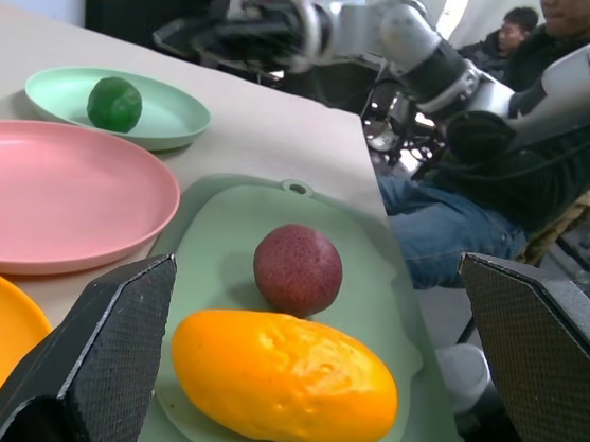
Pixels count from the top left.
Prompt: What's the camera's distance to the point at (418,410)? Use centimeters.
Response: 24.1

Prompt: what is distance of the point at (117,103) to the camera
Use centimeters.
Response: 40.1

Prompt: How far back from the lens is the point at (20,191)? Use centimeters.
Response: 30.1

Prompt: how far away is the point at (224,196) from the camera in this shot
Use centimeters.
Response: 37.5

